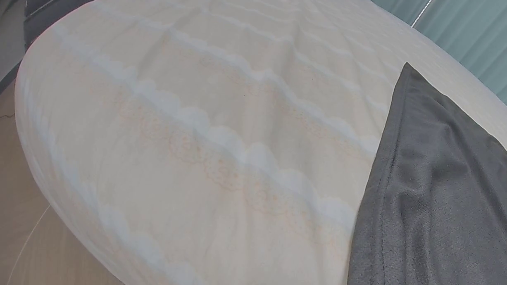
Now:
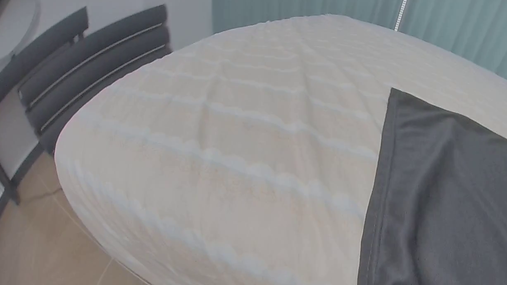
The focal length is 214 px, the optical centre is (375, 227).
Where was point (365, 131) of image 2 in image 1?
[350, 103]
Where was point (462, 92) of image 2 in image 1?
[464, 100]
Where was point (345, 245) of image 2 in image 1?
[279, 247]
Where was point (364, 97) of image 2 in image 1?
[359, 68]
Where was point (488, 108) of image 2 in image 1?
[487, 124]
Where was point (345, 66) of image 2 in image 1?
[348, 35]
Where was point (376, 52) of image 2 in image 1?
[386, 35]
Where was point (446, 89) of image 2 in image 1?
[449, 91]
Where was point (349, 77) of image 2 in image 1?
[349, 45]
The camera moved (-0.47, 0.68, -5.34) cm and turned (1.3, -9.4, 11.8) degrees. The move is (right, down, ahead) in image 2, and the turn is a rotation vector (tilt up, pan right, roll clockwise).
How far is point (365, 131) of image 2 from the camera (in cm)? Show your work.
Same point in image 1: (350, 103)
Lens distortion: too large to triangulate
Depth by eye ≈ 24.3 cm
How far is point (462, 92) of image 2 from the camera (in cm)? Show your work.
Same point in image 1: (464, 100)
Lens distortion: too large to triangulate
Depth by eye ≈ 46.4 cm
